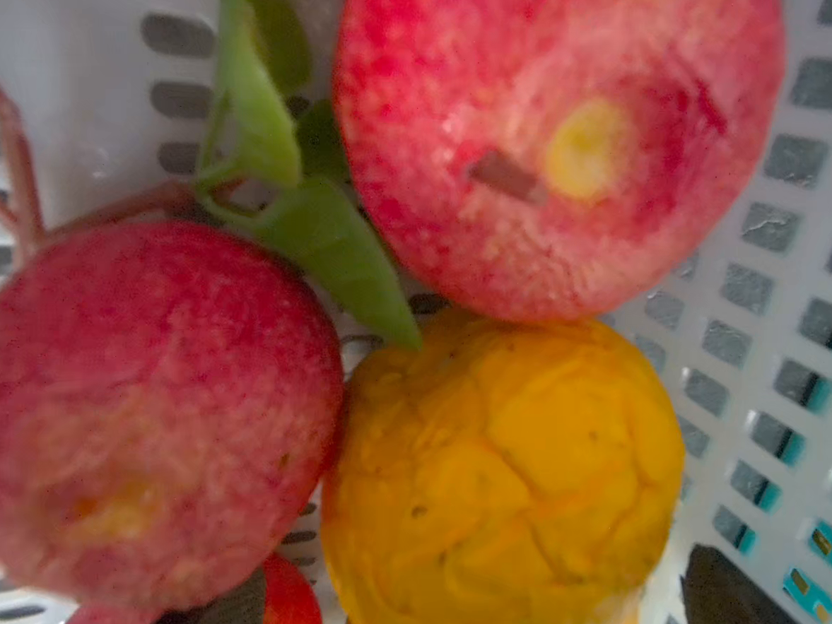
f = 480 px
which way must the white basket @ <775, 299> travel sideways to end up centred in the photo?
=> left
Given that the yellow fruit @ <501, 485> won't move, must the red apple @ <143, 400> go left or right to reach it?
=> right
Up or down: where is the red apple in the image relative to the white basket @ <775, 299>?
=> down
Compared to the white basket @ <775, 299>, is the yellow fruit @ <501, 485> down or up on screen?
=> down
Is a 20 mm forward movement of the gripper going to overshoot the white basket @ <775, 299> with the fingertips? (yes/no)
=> yes
